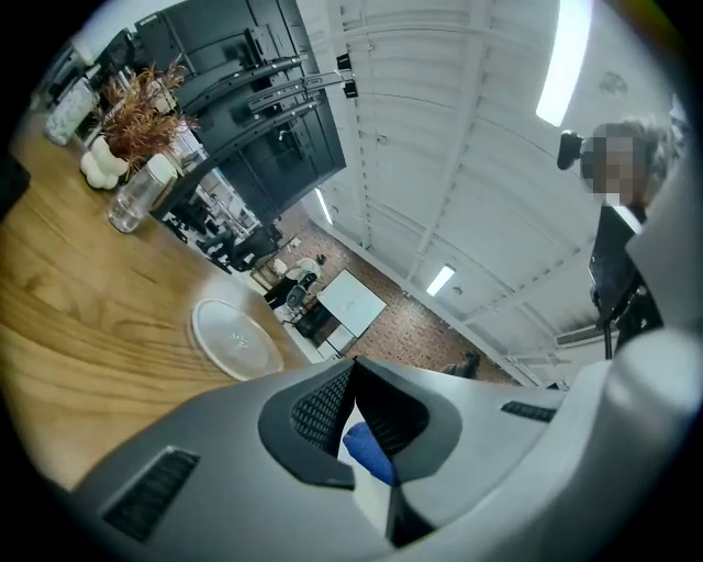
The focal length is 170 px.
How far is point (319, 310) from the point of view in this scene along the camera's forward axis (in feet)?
11.63

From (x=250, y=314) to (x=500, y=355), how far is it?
15.567ft

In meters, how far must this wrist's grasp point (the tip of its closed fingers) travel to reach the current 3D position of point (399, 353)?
3.70

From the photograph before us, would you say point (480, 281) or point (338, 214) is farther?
point (338, 214)

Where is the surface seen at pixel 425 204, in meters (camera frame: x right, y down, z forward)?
(1.094, -1.135, 2.219)

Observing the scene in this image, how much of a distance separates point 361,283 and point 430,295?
169.4cm

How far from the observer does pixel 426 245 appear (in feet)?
8.83

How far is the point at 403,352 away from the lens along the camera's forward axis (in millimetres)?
3329

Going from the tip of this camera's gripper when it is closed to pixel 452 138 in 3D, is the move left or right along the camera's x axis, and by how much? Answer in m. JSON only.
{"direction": "right", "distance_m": 1.026}

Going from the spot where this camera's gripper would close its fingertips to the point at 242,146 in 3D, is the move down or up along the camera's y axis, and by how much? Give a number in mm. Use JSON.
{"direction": "up", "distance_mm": 561}

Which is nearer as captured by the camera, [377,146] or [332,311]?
[377,146]

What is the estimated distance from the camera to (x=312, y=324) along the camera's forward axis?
3491mm

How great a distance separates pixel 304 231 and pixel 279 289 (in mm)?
2406

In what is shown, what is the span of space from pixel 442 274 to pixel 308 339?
2.94 m

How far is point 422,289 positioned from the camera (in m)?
3.86

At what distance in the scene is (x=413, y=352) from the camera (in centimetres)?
330.8

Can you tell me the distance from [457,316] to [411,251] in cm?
186.2

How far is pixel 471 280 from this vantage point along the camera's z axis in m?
2.52

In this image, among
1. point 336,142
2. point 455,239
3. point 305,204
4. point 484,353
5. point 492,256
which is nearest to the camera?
point 336,142

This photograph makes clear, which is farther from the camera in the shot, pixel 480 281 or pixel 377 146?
pixel 480 281

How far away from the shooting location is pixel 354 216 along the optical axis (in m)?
3.83

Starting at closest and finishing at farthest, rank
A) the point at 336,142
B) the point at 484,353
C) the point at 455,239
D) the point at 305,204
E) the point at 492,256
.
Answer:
the point at 336,142 < the point at 492,256 < the point at 455,239 < the point at 484,353 < the point at 305,204

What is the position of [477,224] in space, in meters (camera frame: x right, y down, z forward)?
(1.622, -0.734, 1.790)

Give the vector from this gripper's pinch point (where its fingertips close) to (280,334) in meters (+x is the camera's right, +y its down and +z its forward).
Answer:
(-0.278, 0.149, 0.476)

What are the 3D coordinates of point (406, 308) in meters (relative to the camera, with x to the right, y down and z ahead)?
(1.266, 0.643, 3.678)

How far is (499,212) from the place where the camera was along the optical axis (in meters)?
1.44

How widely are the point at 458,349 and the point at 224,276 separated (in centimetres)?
422.5
